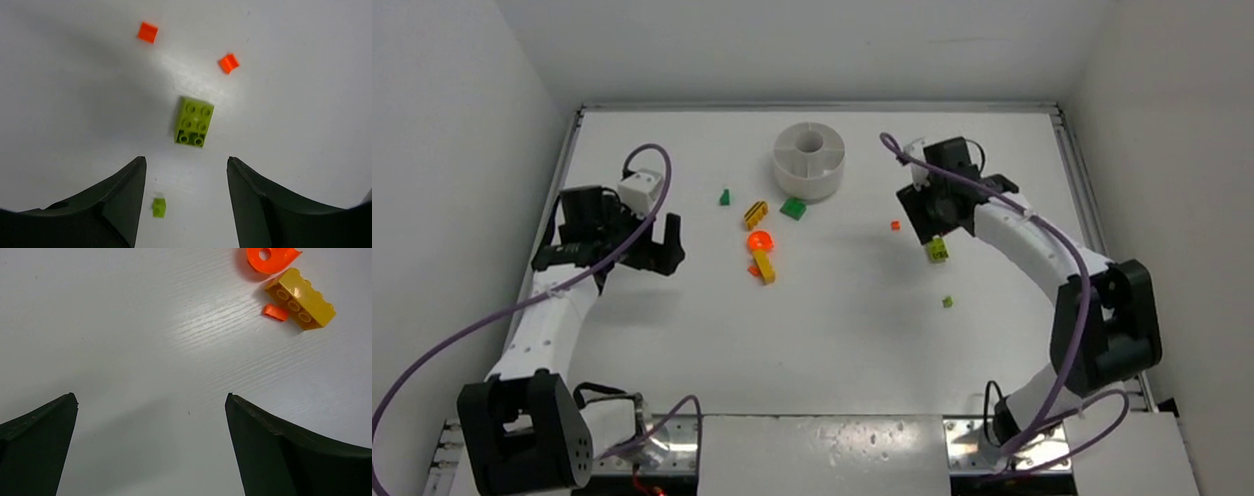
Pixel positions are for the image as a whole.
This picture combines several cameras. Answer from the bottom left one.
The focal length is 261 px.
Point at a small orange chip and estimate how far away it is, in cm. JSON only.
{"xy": [275, 311], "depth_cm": 26.7}
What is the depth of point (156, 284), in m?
0.266
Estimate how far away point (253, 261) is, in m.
0.255
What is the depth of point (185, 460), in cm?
27.4
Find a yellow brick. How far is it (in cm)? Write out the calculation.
Location: (299, 296)
Edge pixels: (278, 277), (325, 326)
Apparent size = sqrt((325 - 278)^2 + (326 - 277)^2) = 68 px
Actual size ≈ 6.5 cm
Distance = focal length * actual size / apparent size = 261 * 6.5 / 68 = 24.9 cm
